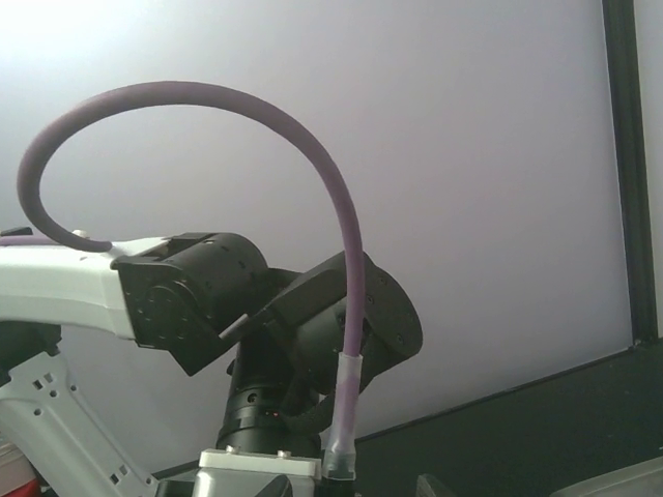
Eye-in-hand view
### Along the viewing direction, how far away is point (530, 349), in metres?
0.779m

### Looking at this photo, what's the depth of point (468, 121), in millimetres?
681mm

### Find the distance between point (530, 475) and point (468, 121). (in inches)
19.6in

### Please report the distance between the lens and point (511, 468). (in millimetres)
562mm

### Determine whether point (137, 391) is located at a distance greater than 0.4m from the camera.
yep

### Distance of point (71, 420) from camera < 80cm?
yep

